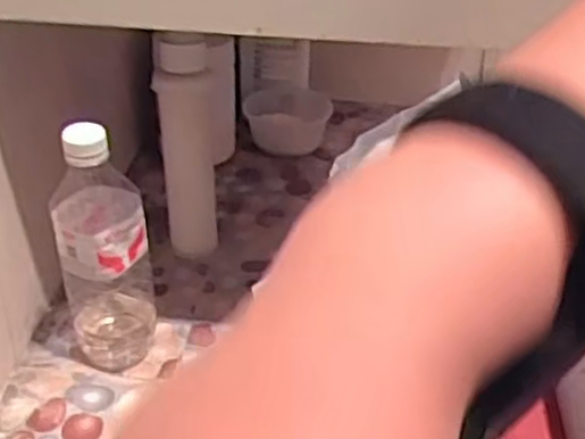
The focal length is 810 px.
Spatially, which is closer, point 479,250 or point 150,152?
point 479,250

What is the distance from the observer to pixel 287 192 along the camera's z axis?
40.74 inches

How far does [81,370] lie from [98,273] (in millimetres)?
123

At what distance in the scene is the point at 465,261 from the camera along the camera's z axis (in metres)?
0.163

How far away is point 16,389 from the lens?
72.2 cm

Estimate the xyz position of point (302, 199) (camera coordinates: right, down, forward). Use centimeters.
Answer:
(1.3, -2.5, 102.8)

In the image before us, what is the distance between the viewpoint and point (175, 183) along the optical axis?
89.9 cm

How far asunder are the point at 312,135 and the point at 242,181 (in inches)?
4.88

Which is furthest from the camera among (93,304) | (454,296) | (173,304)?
(173,304)

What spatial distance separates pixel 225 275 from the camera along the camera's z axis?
2.876 ft

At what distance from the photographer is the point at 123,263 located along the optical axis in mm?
687

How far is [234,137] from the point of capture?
3.870ft

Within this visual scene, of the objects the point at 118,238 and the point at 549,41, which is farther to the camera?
the point at 118,238

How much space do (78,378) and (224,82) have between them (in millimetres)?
480

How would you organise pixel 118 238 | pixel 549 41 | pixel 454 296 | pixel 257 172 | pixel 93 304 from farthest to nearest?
pixel 257 172
pixel 93 304
pixel 118 238
pixel 549 41
pixel 454 296

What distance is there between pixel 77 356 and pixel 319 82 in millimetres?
577

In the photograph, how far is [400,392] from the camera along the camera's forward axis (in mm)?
156

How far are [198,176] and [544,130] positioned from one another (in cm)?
73.7

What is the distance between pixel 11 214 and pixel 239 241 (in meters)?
0.287

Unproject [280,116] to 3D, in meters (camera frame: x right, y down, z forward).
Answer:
(-0.017, -0.138, 1.088)

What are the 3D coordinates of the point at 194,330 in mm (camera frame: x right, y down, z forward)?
(-95, 108, 795)

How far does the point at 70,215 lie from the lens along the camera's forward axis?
699 mm

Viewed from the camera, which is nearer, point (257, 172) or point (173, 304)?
point (173, 304)
